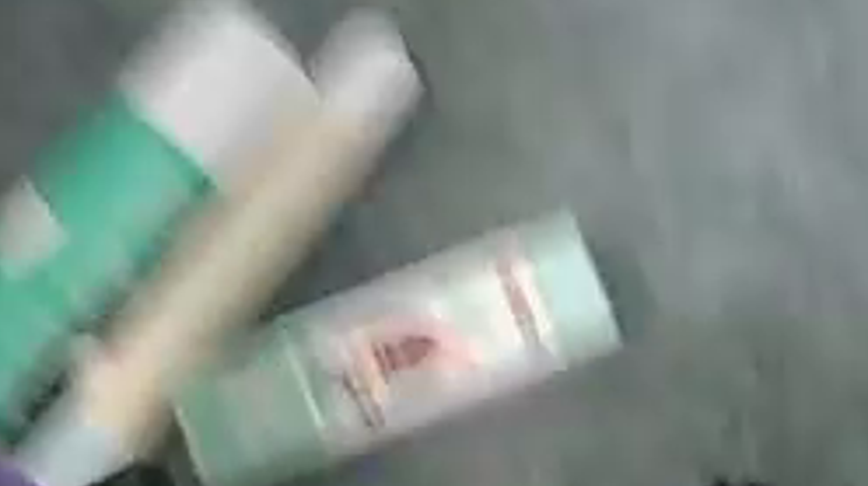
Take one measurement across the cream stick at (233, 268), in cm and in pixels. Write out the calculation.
Actual span ≈ 1.5 cm
Endpoints: (190, 235), (270, 296)
Apparent span = √((270 − 190)² + (296 − 235)²) = 101 px
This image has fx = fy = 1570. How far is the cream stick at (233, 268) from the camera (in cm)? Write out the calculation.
Depth = focal length × actual span ÷ apparent span = 1570 × 1.5 ÷ 101 = 23.3 cm
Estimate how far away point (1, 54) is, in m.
0.251
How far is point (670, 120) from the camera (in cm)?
22.8
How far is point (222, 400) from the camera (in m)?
0.212
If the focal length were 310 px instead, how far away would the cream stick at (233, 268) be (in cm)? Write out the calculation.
Depth = focal length × actual span ÷ apparent span = 310 × 1.5 ÷ 101 = 4.6 cm
